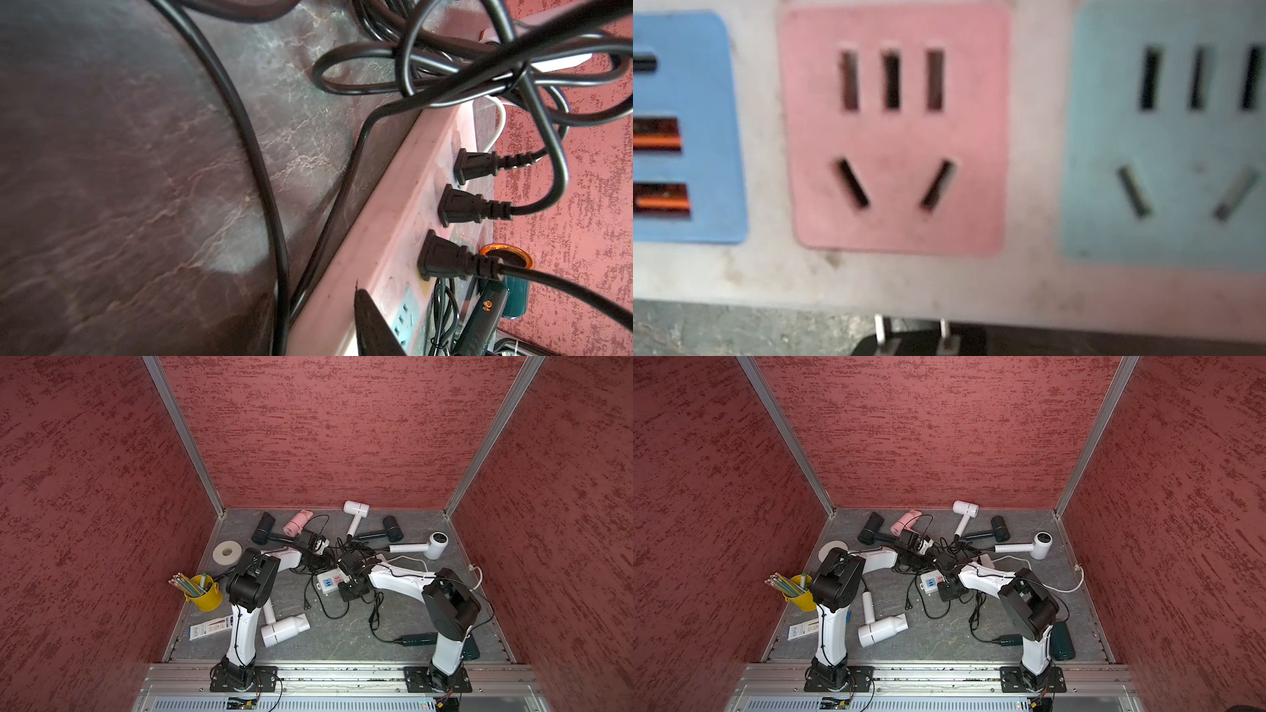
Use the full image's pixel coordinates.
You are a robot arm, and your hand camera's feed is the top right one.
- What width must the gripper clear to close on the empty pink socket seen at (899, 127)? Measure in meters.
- 0.035 m.
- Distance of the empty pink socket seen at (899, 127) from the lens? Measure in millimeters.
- 64 mm.
